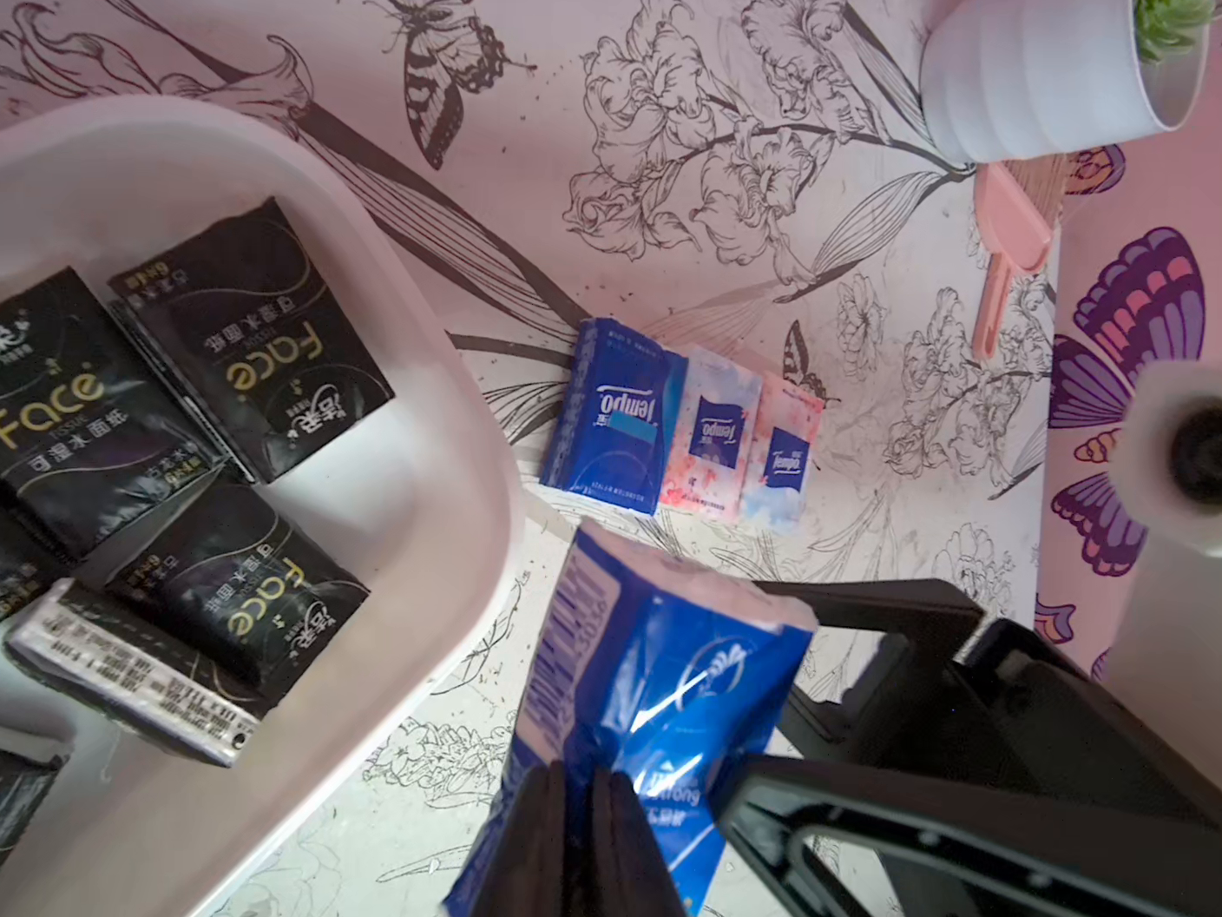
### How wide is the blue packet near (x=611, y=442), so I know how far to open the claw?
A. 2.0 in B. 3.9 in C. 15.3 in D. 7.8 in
A.

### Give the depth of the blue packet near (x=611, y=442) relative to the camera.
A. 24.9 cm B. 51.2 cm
A.

